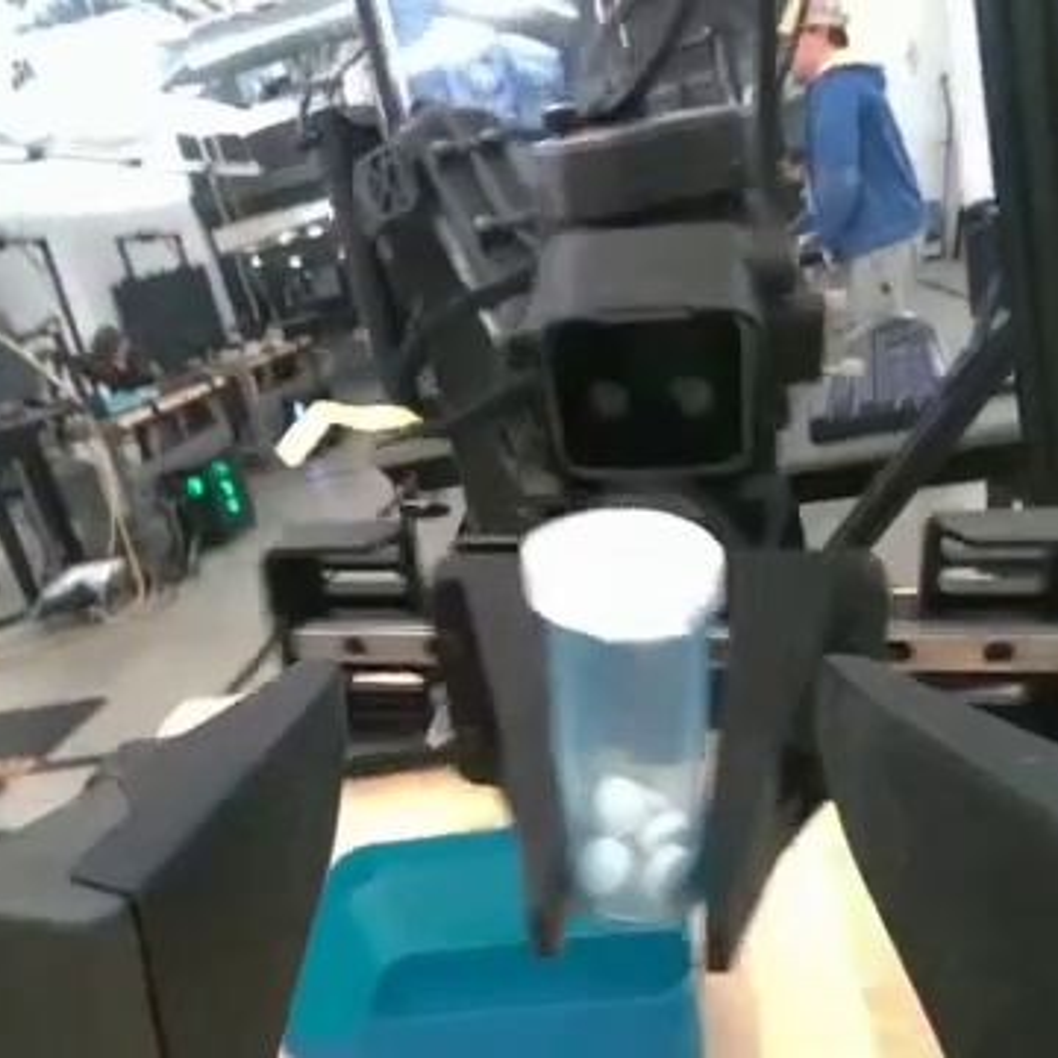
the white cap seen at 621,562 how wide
0.027 m

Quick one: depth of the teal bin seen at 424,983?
0.485 m

